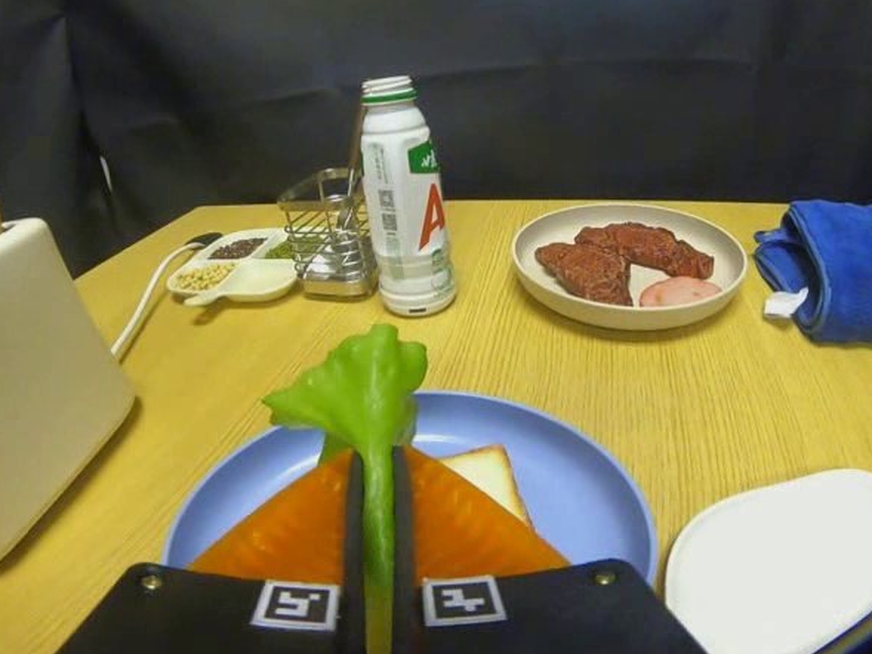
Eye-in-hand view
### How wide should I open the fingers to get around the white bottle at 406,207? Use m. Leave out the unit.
0.06

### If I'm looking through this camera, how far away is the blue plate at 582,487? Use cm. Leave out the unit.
18

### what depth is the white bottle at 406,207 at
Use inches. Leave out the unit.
14

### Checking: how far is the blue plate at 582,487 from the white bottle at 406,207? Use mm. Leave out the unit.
242

